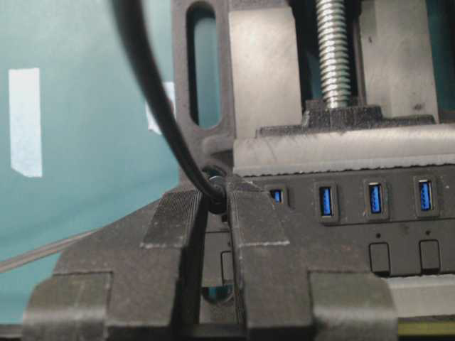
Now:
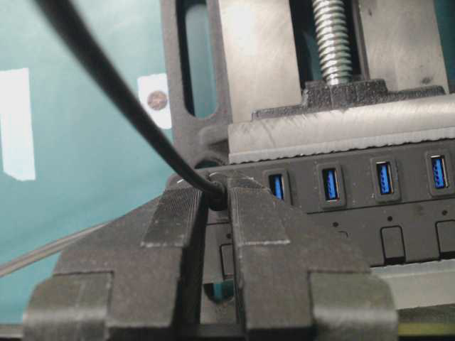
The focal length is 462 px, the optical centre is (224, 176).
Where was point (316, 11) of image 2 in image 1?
[320, 36]
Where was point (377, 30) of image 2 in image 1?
[376, 57]
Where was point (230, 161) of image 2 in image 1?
[234, 174]
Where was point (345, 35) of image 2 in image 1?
[346, 62]
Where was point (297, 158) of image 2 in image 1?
[297, 175]
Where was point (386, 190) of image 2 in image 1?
[376, 209]
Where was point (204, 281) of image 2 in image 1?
[204, 283]
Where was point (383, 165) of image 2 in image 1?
[375, 186]
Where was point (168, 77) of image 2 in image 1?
[175, 86]
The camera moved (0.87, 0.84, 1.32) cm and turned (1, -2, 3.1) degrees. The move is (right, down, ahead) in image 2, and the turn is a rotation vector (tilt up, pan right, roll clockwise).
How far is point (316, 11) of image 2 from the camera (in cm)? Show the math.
Same point in image 1: (320, 36)
Lens distortion: small
Without the rotation = (320, 36) rotated by (-1, 2, -3.1) degrees = (329, 38)
Disparity in y = 38 - 11 = 27 px
Pixels from centre = 38 - 176 = -138 px
Depth = (focal length × move down - pixels from centre × move ahead) / disparity = (462 × 0.84 - (-138) × 1.32) / 27 = (388.08 - (-182.16)) / 27 = 570.24 / 27 = 21.1 cm
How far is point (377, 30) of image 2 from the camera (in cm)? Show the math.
Same point in image 1: (376, 57)
Lens distortion: small
Without the rotation = (376, 57) rotated by (-1, 2, -3.1) degrees = (387, 56)
Disparity in y = 56 - 30 = 26 px
Pixels from centre = 56 - 176 = -120 px
Depth = (focal length × move down - pixels from centre × move ahead) / disparity = (462 × 0.84 - (-120) × 1.32) / 26 = (388.08 - (-158.4)) / 26 = 546.48 / 26 = 21.0 cm
